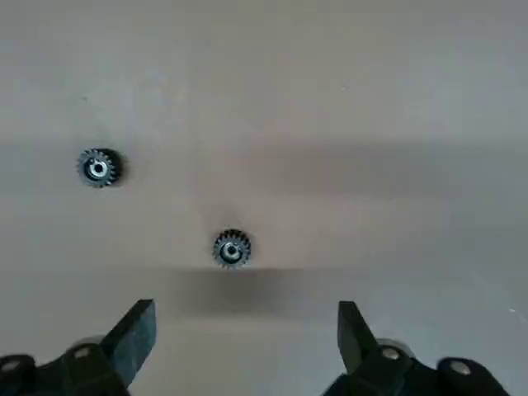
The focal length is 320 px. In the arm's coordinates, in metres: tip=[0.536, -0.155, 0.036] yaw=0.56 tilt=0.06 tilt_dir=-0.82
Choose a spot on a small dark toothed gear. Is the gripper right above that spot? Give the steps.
Small dark toothed gear: at (232, 251)
Spot straight below the gripper: (252, 273)
Error right in the image ≈ -0.011 m
Error up in the image ≈ 0.016 m
Image right, in the arm's axes = (cos(yaw), sin(yaw)) = (cos(0.56), sin(0.56)) = (0.847, 0.531)
Image up, in the arm's axes = (-sin(yaw), cos(yaw)) = (-0.531, 0.847)
Move = error right × image right + error up × image up = -0.011 × (0.847, 0.531) + 0.016 × (-0.531, 0.847) = (-0.018, 0.008) m
Goal = tip + move = (0.536, -0.155) + (-0.018, 0.008) = (0.518, -0.147) m
Length of the move = √((-0.018)² + 0.008²) = 0.01970 m
Lined up (within 0.02 m)? 0.01970 < 0.02, so yes
